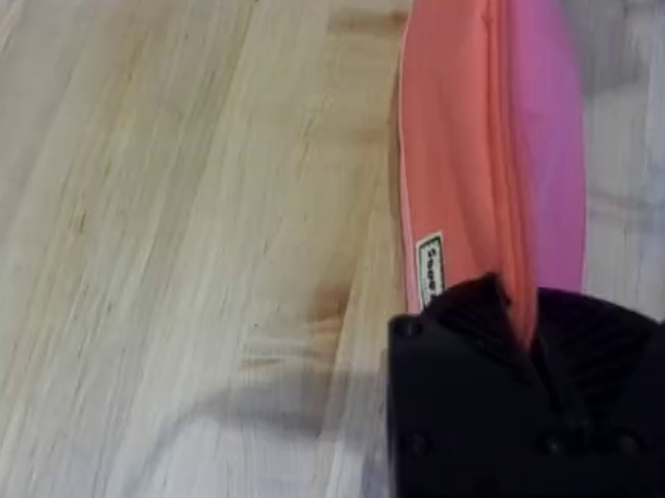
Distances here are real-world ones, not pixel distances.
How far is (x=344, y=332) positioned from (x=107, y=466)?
0.126 metres

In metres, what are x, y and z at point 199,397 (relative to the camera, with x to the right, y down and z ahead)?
(-0.063, 0.072, 0.273)

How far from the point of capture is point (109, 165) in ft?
1.038

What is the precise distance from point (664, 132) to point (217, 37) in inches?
10.11

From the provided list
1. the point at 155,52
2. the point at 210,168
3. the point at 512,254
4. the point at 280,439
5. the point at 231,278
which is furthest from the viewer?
the point at 155,52

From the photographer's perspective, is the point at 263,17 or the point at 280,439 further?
the point at 263,17

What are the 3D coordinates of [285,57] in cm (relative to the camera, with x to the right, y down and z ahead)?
(-2.7, -11.0, 32.6)

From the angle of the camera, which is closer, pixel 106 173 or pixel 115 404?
pixel 115 404

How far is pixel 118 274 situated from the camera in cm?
29.6

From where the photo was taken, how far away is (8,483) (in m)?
0.270

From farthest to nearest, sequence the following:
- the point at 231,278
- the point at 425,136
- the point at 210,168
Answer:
1. the point at 210,168
2. the point at 231,278
3. the point at 425,136

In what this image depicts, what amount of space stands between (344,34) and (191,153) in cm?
11.2

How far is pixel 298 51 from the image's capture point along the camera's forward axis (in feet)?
1.072

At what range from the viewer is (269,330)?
27.9 centimetres

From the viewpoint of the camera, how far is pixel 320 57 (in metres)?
0.324

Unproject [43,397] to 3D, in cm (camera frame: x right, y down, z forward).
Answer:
(-13.9, 7.2, 28.1)

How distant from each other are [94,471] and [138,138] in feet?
0.567

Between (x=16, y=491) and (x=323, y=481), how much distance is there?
0.469 feet

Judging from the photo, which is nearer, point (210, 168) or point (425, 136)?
point (425, 136)

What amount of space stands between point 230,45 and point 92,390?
7.97 inches

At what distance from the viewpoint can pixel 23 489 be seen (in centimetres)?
26.9

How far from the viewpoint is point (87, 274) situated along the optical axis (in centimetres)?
29.8

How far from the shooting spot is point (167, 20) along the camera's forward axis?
1.122 ft
